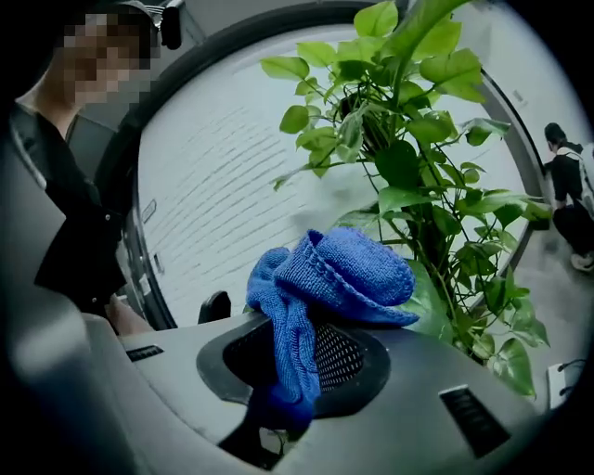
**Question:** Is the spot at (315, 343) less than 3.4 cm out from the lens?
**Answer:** no

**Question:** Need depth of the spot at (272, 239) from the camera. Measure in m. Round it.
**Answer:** 0.72 m

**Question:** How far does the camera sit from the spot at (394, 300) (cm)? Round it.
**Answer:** 7 cm

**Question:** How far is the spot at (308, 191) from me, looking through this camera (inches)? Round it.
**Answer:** 27 in

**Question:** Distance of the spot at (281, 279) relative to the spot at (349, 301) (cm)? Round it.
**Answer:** 4 cm

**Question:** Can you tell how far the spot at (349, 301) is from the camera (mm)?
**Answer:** 71 mm

